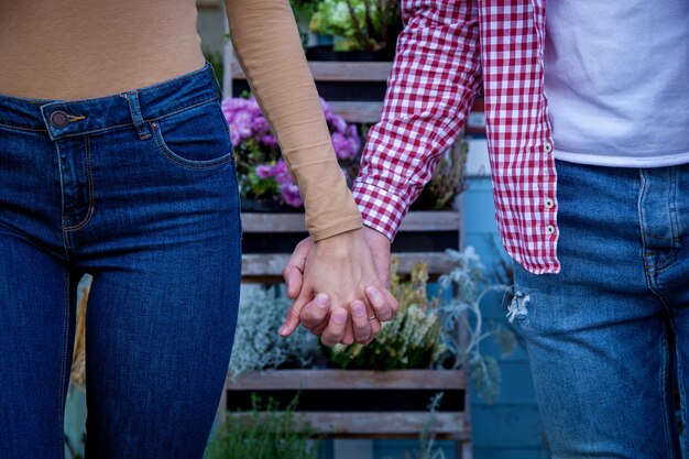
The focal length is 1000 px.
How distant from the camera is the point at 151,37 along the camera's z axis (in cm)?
148

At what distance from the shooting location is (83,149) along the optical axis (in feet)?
4.70

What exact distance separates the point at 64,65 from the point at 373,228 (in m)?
0.62

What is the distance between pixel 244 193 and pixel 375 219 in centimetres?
173

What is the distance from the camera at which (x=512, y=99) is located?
5.59ft

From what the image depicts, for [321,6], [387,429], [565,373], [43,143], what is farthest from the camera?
[321,6]

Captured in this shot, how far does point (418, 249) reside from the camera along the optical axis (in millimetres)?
3355

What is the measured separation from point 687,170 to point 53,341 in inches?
39.7

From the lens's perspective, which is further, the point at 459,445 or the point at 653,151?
the point at 459,445

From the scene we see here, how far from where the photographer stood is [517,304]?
5.71 feet

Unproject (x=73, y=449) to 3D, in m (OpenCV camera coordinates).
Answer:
(-1.08, 0.88, 3.99)

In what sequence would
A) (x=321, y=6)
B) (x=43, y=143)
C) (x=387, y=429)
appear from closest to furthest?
(x=43, y=143) < (x=387, y=429) < (x=321, y=6)

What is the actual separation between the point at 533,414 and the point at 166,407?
122 inches

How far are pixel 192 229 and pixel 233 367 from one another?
178 centimetres

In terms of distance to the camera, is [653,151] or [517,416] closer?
[653,151]

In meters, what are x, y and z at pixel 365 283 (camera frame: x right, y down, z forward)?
(0.04, 0.09, 1.67)

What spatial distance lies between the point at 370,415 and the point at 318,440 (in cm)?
19

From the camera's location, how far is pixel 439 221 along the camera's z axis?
130 inches

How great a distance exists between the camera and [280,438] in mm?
3150

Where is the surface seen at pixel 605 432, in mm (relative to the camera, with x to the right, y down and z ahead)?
(433, 335, 1659)

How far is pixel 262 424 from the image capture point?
3.18 m

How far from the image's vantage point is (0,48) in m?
1.42

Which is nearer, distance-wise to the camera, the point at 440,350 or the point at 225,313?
the point at 225,313
